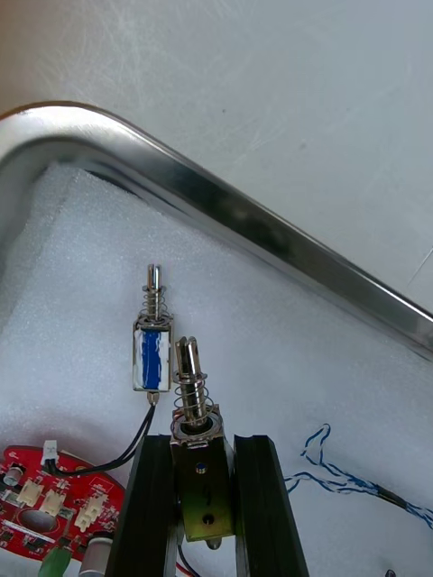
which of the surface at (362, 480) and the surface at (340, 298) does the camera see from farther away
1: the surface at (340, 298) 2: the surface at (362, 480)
2

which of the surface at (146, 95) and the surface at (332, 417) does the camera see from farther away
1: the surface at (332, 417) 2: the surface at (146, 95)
1

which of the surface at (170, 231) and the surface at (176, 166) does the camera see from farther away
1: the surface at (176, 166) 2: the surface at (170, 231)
2

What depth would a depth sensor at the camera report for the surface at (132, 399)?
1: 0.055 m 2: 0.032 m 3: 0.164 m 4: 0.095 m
3

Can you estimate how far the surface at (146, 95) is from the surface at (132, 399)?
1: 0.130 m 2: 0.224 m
1

